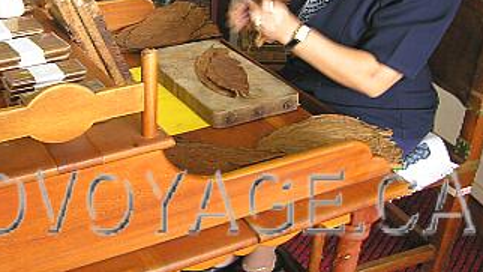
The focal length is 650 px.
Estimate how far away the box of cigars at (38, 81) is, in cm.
113.3
